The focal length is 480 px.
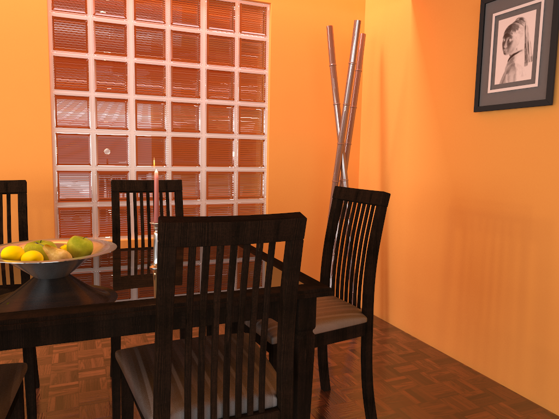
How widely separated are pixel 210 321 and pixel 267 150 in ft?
5.34

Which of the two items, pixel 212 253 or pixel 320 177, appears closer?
pixel 212 253

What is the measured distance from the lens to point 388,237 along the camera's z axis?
2.66 m

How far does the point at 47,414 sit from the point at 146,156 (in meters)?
1.25

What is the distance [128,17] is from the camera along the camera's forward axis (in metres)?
2.33

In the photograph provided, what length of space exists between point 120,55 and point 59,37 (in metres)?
0.28

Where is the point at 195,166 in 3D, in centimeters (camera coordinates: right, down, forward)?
(-44, -22, 253)

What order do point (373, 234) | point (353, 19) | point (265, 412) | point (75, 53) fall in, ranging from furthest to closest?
1. point (353, 19)
2. point (75, 53)
3. point (373, 234)
4. point (265, 412)

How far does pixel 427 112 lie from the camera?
2337mm

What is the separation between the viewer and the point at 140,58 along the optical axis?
2367mm

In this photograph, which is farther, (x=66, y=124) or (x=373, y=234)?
(x=66, y=124)

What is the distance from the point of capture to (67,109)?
227 centimetres

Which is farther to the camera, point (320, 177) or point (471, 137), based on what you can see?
point (320, 177)

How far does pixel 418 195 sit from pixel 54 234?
69.9 inches

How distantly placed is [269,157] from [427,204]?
88 centimetres

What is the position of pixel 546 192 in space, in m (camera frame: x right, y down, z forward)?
(0.97, -0.06, 1.76)

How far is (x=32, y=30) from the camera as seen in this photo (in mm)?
2167

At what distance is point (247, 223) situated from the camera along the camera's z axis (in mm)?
878

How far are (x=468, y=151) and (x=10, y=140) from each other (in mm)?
2037

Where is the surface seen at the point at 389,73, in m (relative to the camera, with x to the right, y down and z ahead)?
(0.59, -0.73, 2.61)

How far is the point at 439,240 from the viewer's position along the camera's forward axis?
2286mm

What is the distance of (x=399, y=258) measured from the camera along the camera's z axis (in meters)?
2.57

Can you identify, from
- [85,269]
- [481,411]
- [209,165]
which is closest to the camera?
[85,269]
